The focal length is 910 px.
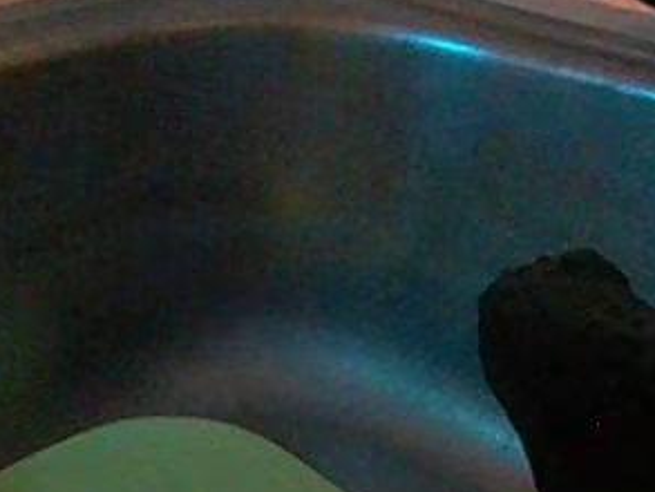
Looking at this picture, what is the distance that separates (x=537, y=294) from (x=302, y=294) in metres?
0.287

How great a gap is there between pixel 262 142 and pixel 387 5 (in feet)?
0.247

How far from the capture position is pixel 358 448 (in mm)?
372

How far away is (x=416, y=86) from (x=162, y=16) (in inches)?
3.98

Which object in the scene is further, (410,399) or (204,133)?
(410,399)

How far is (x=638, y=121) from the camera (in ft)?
1.065

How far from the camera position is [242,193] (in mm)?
359

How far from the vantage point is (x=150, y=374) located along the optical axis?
36.1 centimetres

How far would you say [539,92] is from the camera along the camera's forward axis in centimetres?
33.7

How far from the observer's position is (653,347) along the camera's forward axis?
8.2 centimetres

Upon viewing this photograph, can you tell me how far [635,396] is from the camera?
0.079 meters

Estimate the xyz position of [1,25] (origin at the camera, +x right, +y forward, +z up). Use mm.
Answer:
(-113, 297, 77)

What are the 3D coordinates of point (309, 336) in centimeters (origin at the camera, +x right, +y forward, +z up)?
(-0.9, 38.6, -3.8)

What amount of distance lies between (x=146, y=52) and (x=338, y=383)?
0.160 m

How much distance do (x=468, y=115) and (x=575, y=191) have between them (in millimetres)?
48

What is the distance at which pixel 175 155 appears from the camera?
13.34 inches

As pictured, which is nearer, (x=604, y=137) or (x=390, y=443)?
(x=604, y=137)

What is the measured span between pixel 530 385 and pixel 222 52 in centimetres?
26.6

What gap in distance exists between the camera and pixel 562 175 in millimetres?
340

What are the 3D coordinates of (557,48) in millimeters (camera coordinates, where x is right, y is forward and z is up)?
(82, 342, 73)
